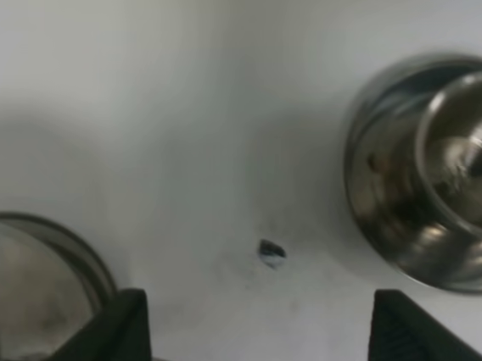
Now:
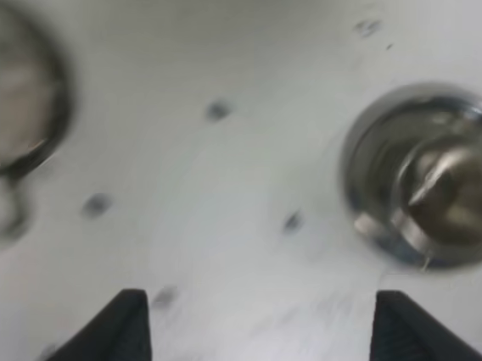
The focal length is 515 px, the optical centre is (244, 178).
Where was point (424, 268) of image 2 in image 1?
out of view
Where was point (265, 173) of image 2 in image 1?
out of view
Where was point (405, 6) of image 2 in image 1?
out of view
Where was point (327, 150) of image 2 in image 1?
out of view
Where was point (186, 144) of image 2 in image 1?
out of view
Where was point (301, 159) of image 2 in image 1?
out of view
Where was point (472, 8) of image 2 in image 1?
out of view
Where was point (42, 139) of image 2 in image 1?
out of view
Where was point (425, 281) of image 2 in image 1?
out of view
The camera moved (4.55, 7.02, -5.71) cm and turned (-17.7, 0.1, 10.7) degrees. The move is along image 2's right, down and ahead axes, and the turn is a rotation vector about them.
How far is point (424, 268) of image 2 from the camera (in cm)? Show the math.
In image 1: out of view, so can't triangulate
Estimated depth ≈ 26.8 cm
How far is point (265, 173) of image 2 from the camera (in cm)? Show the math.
In image 1: out of view, so can't triangulate
Estimated depth ≈ 26.5 cm
